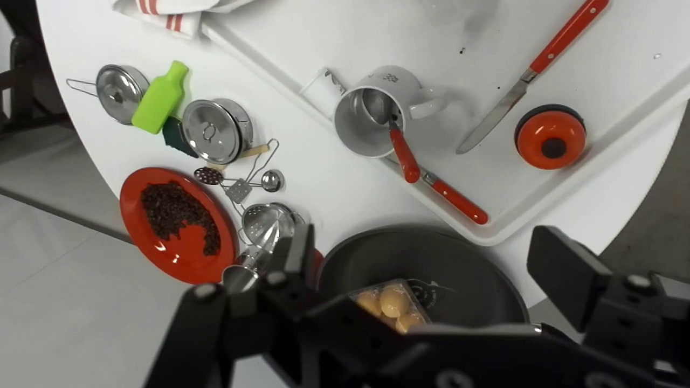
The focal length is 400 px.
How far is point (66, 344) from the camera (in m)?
0.891
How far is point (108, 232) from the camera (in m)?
1.136
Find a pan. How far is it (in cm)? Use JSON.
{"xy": [459, 261], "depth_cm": 58.7}
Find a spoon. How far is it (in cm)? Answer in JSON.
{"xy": [400, 145], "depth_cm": 39.1}
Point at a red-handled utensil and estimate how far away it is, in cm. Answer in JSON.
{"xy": [459, 201], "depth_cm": 53.1}
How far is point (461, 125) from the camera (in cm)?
48.9
